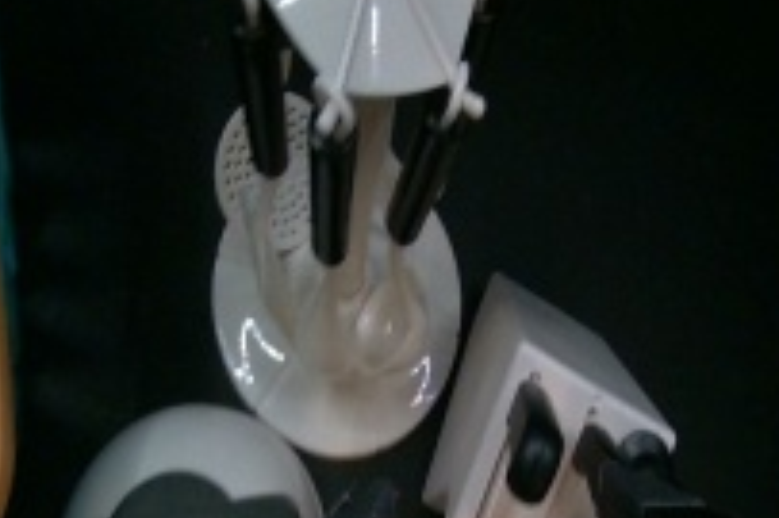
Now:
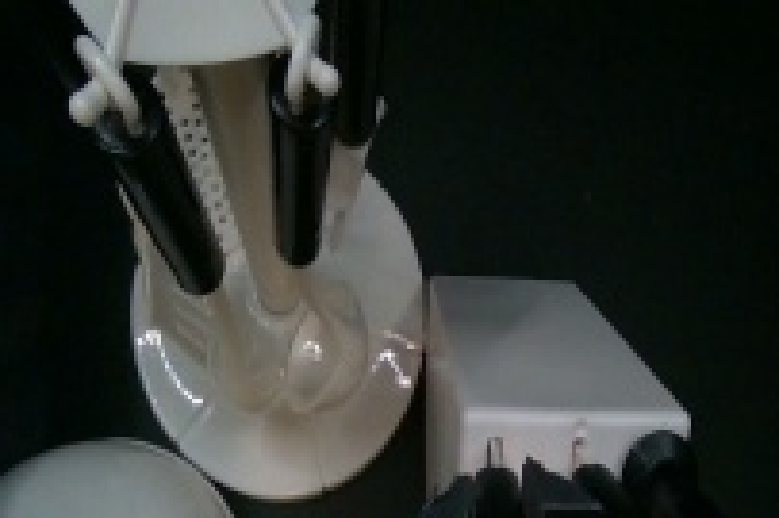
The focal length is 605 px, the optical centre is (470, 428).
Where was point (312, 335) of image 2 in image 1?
[387, 311]
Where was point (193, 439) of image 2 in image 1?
[269, 403]
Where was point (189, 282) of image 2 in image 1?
[325, 252]
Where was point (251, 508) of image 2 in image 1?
[314, 463]
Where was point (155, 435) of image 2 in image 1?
[234, 403]
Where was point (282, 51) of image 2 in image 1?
[442, 87]
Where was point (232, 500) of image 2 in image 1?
[300, 454]
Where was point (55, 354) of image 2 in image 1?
[143, 334]
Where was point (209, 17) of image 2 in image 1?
[399, 63]
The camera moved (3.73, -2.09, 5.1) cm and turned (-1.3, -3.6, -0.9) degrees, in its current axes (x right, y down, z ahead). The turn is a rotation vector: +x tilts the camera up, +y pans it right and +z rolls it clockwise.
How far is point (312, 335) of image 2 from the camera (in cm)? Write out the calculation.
Match in image 1: (387, 311)
Lens distortion: small, but non-square pixels can throw off triangulation
Depth by eye ≈ 21.7 cm
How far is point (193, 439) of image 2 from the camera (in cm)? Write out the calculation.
Match in image 1: (269, 403)
Lens distortion: small
Corrected for the turn = (269, 403) rotated by (1.3, 3.6, 0.9) degrees = (311, 387)
Shift in x = 311 - 193 = 118 px
Pixels from centre = 311 - 470 = -159 px
Depth = (focal length × move right - pixels from centre × move ahead) / shift = (605 × 3.73 - (-159) × 5.1) / 118 = (2256.65 - (-810.9)) / 118 = 3067.55 / 118 = 26.0 cm
